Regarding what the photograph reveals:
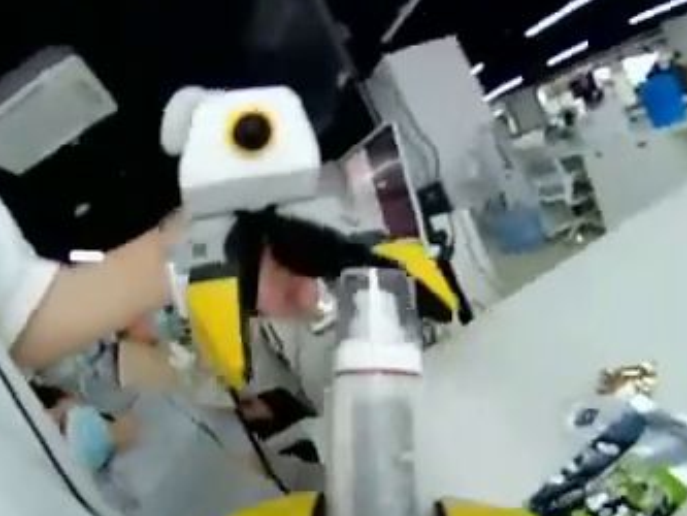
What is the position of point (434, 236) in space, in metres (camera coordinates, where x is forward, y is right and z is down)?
(0.813, 0.172, -0.043)

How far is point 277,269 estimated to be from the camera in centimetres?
24.1

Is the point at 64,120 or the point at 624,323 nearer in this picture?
the point at 624,323

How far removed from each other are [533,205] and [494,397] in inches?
139.13

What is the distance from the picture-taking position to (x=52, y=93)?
7.231ft

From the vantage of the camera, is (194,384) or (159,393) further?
(194,384)

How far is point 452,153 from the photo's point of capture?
15.192 ft

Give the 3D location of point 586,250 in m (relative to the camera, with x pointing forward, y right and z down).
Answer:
(0.779, 0.490, -0.025)

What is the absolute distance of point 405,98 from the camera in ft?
15.342

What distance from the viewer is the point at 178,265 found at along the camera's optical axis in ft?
0.610

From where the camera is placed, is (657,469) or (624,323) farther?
(624,323)

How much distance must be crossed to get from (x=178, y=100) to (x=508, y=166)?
4.024m

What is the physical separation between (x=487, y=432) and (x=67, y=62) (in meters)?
2.845

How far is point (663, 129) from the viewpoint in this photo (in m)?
2.110

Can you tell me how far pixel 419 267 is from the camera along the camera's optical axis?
0.555ft

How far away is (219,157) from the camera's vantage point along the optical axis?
219 mm

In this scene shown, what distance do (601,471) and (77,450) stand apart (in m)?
0.843
